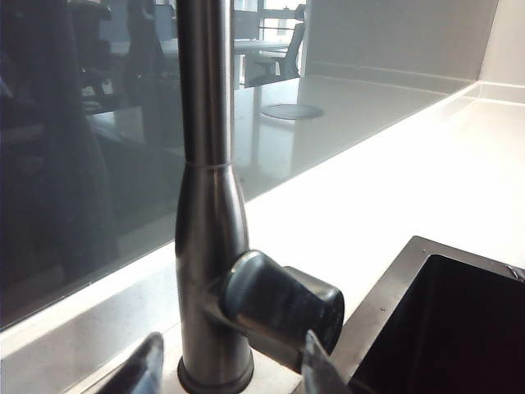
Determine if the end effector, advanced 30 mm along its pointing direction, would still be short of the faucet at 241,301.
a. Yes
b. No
b
